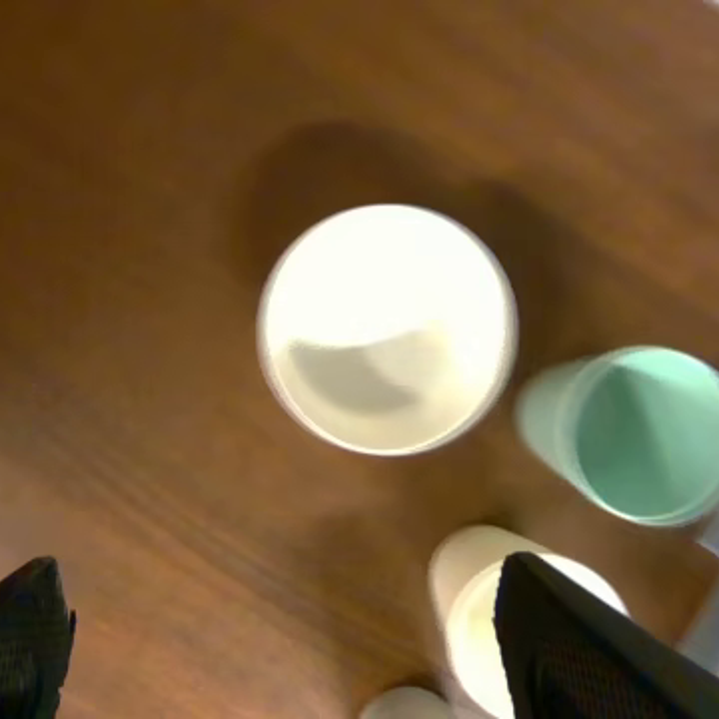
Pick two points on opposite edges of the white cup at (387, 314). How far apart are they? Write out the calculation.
Real span ≈ 12.5 cm
Edges: (387, 206), (387, 454)
Apparent span = 454 − 206 = 248 px
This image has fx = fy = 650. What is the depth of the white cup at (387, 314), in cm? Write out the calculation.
Depth = focal length × real span / apparent span = 650 × 12.5 / 248 = 32.8 cm
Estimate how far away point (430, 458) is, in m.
0.363
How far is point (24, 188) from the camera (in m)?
0.356
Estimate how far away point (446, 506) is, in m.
0.364
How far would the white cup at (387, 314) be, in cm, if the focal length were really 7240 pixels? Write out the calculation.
Depth = focal length × real span / apparent span = 7240 × 12.5 / 248 = 364.9 cm
